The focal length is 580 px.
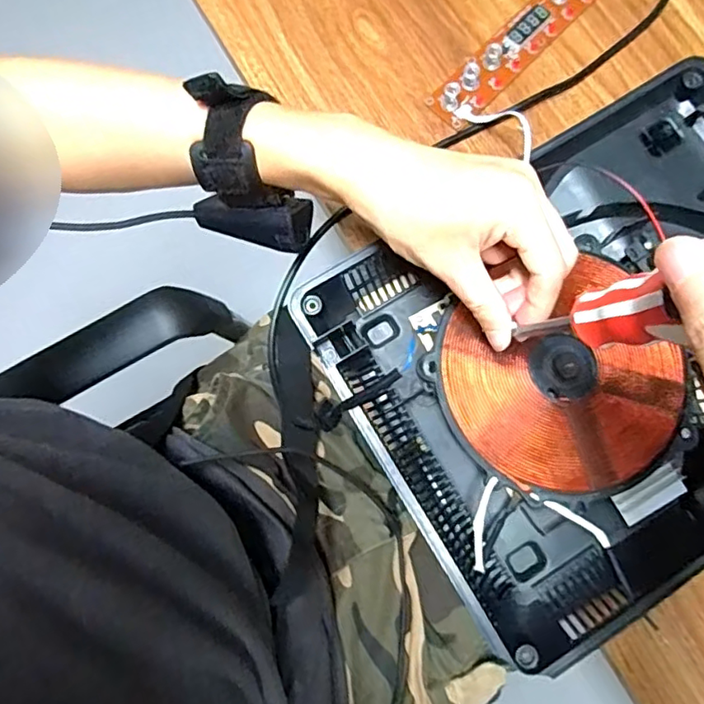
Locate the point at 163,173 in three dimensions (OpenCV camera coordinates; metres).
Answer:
(-0.113, -0.108, 0.347)

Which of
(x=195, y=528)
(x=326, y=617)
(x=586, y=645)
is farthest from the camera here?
(x=326, y=617)

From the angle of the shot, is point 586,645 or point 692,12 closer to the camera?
point 586,645

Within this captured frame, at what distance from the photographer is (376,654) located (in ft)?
1.721

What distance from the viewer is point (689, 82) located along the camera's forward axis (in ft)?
1.294

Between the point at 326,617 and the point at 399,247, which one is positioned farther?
the point at 326,617

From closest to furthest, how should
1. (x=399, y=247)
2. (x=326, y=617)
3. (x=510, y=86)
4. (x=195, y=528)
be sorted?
(x=399, y=247), (x=195, y=528), (x=510, y=86), (x=326, y=617)

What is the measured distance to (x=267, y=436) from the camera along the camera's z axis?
554mm

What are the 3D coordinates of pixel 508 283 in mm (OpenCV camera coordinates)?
(91, -40, 333)

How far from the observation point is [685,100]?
1.335 ft

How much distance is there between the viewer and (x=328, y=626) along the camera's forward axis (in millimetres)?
508

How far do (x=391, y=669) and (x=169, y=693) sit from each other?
0.274 m

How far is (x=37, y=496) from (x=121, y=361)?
0.849ft

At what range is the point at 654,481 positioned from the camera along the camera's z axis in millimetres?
363

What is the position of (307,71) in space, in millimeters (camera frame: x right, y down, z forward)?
(-37, -234, 471)

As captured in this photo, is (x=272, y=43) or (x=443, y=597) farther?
(x=443, y=597)

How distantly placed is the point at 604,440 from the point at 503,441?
6.2 centimetres

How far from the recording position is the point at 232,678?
365mm

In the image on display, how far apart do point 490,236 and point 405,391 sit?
14.6 centimetres

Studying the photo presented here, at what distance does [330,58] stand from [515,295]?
0.284 m

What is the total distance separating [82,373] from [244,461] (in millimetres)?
164

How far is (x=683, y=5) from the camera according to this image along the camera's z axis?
0.457m

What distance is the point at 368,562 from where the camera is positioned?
1.823 ft
